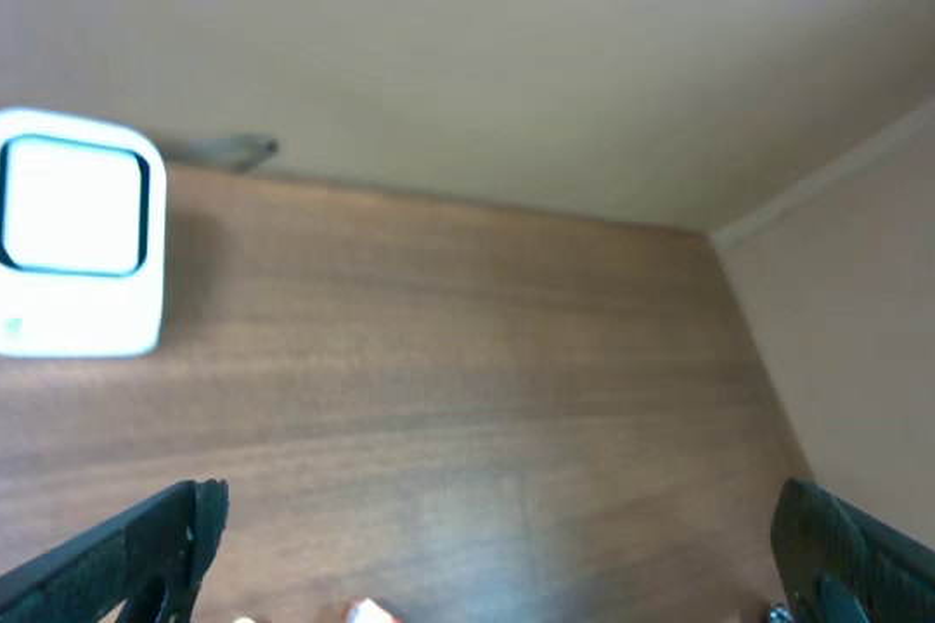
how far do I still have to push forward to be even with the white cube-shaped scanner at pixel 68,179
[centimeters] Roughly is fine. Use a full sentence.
The forward distance from the fingertips along the tool axis to the white cube-shaped scanner at pixel 68,179 is 25 centimeters.
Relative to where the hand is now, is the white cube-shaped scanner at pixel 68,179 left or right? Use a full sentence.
Horizontally, the white cube-shaped scanner at pixel 68,179 is offset from the gripper to the left.
